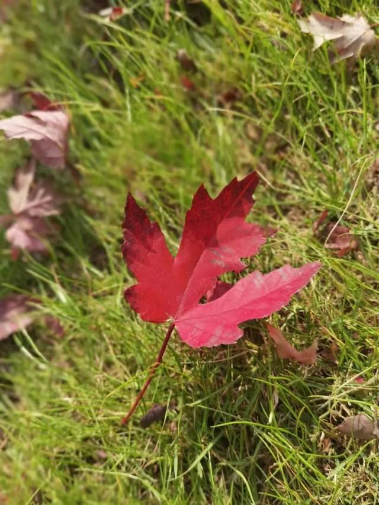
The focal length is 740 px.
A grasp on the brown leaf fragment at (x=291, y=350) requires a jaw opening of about 1.4 centimetres.
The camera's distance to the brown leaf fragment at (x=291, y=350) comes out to 30.4 centimetres.
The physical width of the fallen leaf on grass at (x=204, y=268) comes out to 7.9 centimetres.
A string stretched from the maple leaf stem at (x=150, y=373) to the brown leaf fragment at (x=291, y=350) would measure 6.3 centimetres.
